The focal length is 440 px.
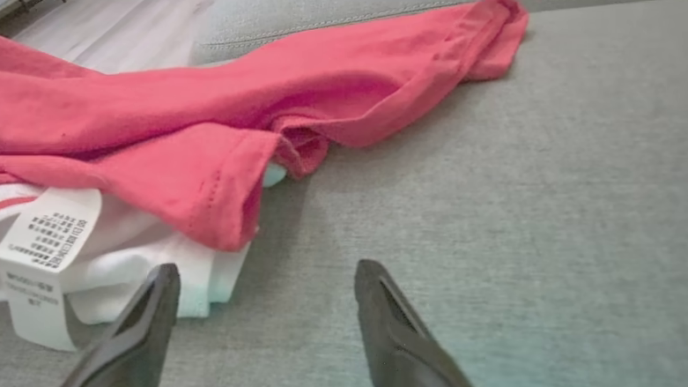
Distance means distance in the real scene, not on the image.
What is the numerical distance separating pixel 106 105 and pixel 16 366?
4.20 inches

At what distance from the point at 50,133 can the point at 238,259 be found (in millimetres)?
99

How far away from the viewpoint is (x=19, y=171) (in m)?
0.140

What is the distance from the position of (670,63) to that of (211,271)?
0.223 meters

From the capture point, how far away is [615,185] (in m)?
0.162

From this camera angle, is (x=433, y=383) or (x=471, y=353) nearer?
(x=433, y=383)

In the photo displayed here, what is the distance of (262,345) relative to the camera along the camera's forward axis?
0.124 metres

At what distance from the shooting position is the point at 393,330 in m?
0.086

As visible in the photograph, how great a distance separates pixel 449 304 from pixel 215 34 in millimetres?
460

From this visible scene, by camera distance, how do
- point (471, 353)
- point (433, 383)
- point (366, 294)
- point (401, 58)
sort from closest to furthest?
point (433, 383) → point (366, 294) → point (471, 353) → point (401, 58)

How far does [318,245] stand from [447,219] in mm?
44

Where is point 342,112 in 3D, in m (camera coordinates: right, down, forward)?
(-0.002, -0.034, 0.193)

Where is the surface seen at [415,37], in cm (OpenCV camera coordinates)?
(3.4, -7.8, 23.8)

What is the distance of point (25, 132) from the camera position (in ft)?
0.523

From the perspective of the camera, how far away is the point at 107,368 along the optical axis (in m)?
0.068

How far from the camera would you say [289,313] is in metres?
0.132

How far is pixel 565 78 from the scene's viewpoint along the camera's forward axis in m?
0.221

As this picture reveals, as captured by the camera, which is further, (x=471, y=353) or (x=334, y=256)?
(x=334, y=256)

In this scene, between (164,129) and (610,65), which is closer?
(164,129)

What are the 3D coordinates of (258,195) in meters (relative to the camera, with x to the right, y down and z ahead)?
(-0.027, 0.000, 0.134)

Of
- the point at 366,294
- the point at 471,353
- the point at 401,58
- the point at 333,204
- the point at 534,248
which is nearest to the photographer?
the point at 366,294

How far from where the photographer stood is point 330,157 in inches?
7.50

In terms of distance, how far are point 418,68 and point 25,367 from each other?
20.1 centimetres
